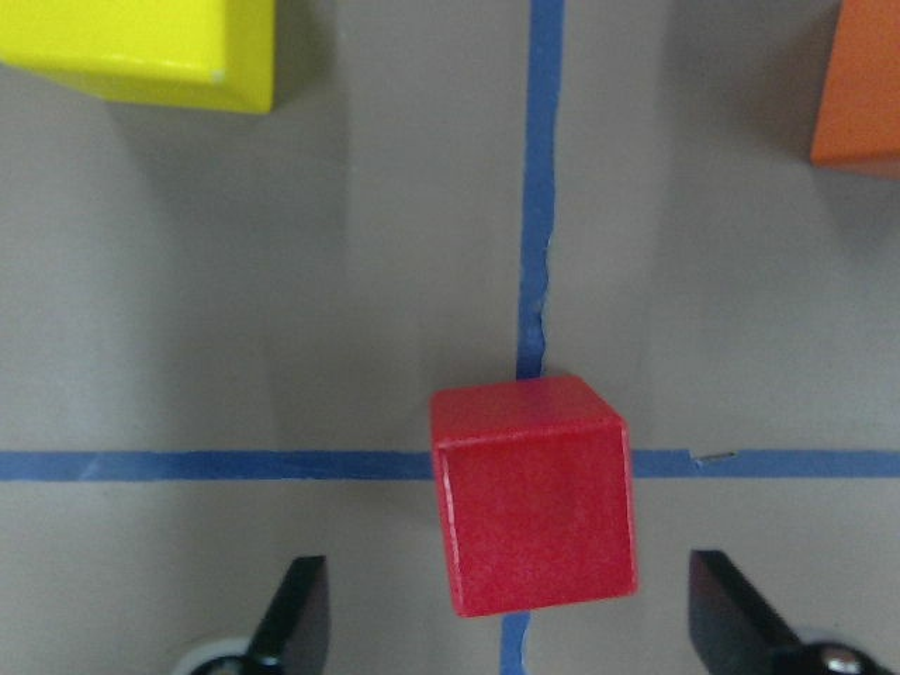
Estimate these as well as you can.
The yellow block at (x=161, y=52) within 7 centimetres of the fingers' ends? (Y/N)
N
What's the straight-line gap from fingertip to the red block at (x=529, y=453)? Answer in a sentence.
The red block at (x=529, y=453) lies roughly 0.030 metres from the fingertips.
